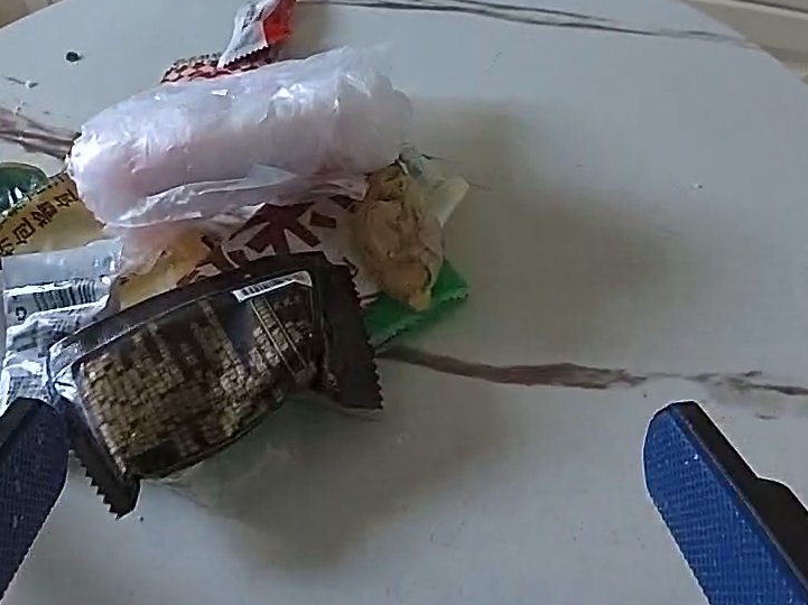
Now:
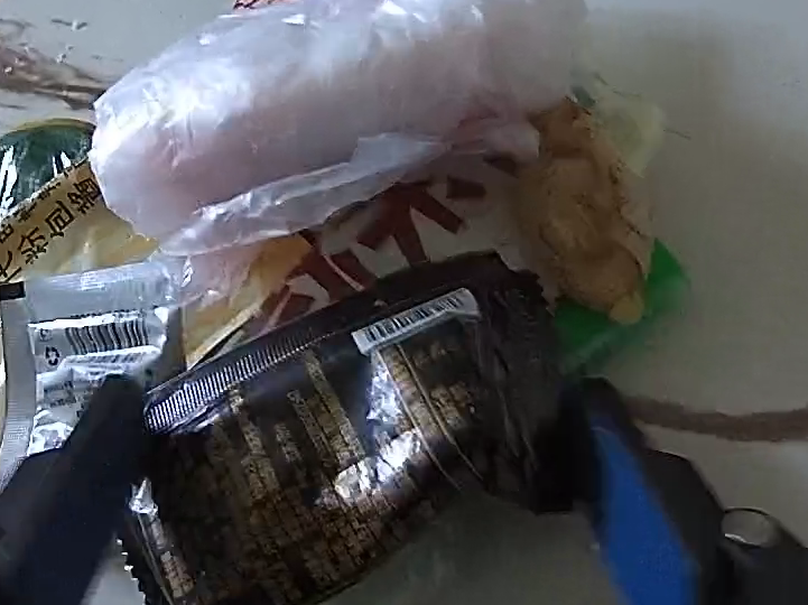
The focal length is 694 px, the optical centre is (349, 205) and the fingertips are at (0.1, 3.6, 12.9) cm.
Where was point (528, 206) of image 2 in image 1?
[359, 230]
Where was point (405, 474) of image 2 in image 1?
[267, 371]
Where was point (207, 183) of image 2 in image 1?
[154, 184]
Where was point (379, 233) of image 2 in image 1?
[263, 243]
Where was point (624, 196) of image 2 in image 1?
[422, 227]
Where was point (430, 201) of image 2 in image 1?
[298, 226]
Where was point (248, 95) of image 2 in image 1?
[188, 134]
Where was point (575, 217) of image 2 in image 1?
[387, 237]
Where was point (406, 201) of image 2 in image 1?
[282, 224]
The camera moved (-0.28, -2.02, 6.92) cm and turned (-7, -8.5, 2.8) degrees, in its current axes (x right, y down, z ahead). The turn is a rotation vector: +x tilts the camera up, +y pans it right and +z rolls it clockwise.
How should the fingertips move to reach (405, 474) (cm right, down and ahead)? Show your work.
Same point in image 1: (267, 371)
Lens distortion: small
With the camera's turn undone = (267, 371) rotated by (7, 8.5, -2.8) degrees = (377, 284)
Shift in y = 284 - 474 = -190 px
Pixels from centre = 284 - 205 = 79 px
Depth = (focal length * move down - pixels from centre * move ahead) / shift = (694 * (-2.02) - 79 * 6.92) / (-190) = (-1401.88 - 546.68) / (-190) = -1948.56 / (-190) = 10.3 cm
Right of the camera ≈ 0.9 cm
Down from the camera ≈ 4.2 cm
Offset = (right, down, depth) - fingertips = (0.9, 4.2, 10.3) - (0.1, 3.6, 12.9) = (0.8, 0.6, -2.6) cm
If I closed now, would that point be between the fingertips? maybe
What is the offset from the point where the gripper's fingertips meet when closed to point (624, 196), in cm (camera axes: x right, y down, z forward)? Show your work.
Same point in image 1: (422, 227)
Lens distortion: too large to triangulate
Depth ≈ 12.2 cm
Right of the camera ≈ 5.1 cm
Down from the camera ≈ -0.2 cm
Offset = (right, down, depth) - fingertips = (5.1, -0.2, 12.2) - (0.1, 3.6, 12.9) = (5.0, -3.8, -0.7) cm
If I closed now, would that point be between the fingertips? no
